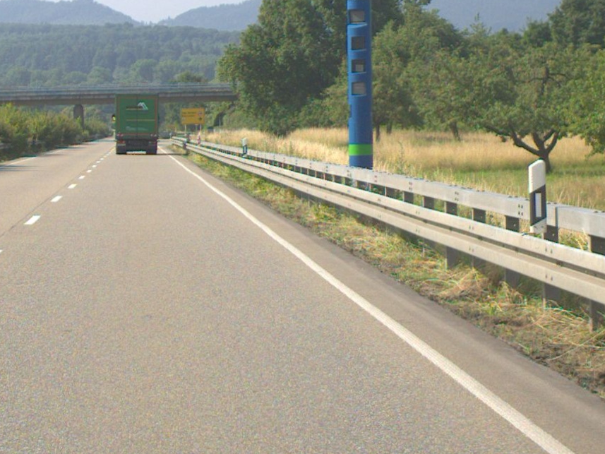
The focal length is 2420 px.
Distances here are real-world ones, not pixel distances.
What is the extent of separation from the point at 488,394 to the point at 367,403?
896 millimetres

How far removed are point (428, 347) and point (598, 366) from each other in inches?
52.7

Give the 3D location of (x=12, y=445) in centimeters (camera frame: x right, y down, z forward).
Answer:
(-140, 105, 1169)

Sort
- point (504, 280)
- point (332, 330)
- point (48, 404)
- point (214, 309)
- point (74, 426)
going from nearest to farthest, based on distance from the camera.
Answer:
point (74, 426) < point (48, 404) < point (332, 330) < point (214, 309) < point (504, 280)

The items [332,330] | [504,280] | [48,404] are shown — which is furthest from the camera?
[504,280]

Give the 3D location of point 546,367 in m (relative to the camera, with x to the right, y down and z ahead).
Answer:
(1.58, 0.90, 15.81)

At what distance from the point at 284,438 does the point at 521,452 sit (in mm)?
1183

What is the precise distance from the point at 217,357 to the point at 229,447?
446 cm

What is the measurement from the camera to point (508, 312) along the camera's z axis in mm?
20990

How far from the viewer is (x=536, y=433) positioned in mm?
12371

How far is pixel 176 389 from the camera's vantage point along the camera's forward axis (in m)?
14.1

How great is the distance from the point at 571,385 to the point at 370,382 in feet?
3.96

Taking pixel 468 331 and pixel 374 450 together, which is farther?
pixel 468 331

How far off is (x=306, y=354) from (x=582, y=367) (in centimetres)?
183

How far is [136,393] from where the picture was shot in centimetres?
1386

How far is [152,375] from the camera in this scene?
48.9 feet

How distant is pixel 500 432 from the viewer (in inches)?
487

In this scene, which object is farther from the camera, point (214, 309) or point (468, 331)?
point (214, 309)

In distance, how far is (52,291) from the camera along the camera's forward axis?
2234 cm

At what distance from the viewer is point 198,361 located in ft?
51.9

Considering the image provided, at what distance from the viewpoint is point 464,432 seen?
12382 millimetres

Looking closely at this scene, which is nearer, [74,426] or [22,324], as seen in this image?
[74,426]

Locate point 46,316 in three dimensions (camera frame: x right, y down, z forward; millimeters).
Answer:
(-2059, 715, 19372)
